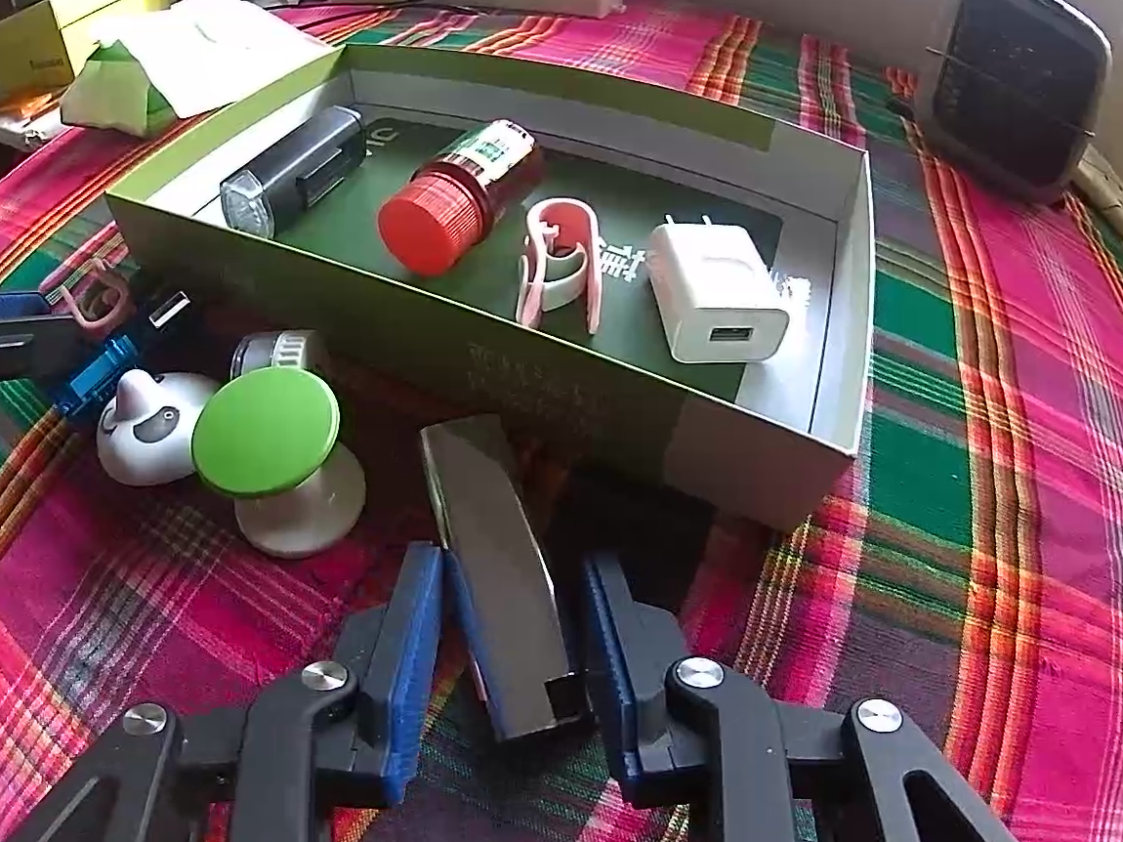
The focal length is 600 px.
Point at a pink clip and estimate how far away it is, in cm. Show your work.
Pixel: (563, 229)
Opposite edges: (519, 262), (598, 267)
Size in the image = √((598 − 519)² + (267 − 262)²) = 79 px
Real size ≈ 2.3 cm
Depth = focal length × real size ÷ size in the image = 600 × 2.3 ÷ 79 = 17.5 cm
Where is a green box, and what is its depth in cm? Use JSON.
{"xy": [759, 440], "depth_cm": 11.4}
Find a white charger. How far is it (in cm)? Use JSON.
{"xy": [721, 299], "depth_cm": 15.0}
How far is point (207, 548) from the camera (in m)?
0.13
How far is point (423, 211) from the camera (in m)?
0.17
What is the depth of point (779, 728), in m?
0.06
